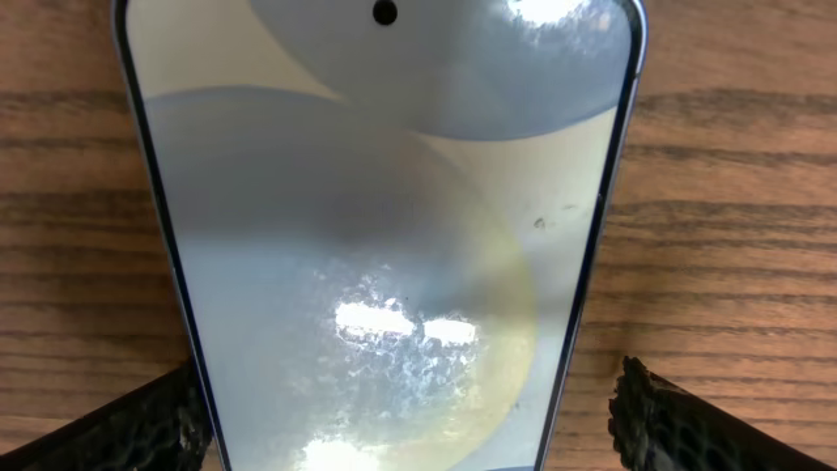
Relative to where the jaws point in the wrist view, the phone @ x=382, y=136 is 5.7 centimeters up.
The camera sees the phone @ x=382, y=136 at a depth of 6.6 centimeters.
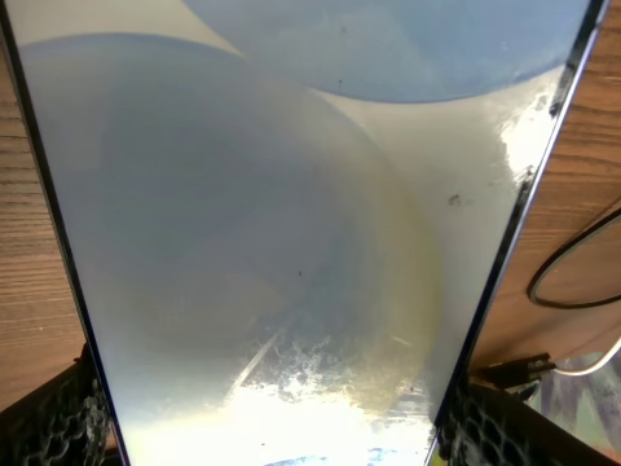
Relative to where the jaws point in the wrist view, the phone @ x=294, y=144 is 5.6 centimeters up.
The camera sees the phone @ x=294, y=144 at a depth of 6.5 centimeters.
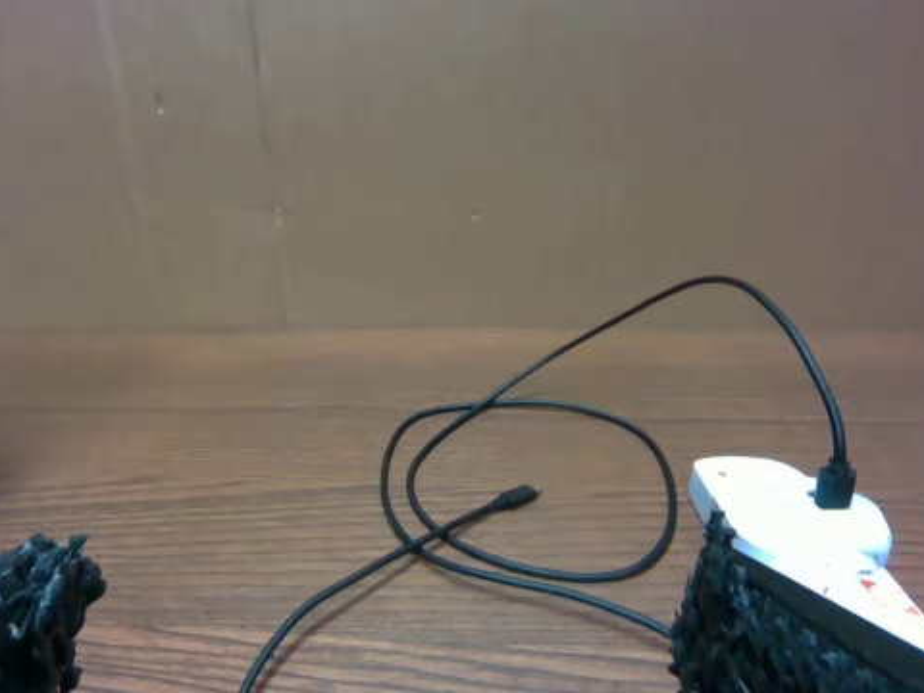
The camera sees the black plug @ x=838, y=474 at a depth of 27.9 centimeters.
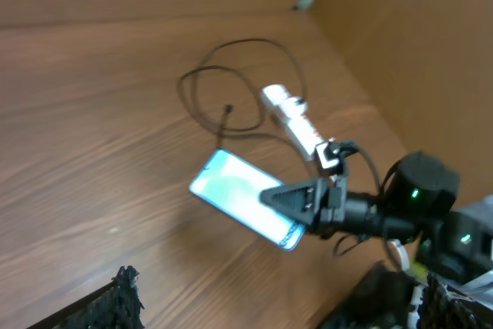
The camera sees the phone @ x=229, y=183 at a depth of 43.9 centimeters.
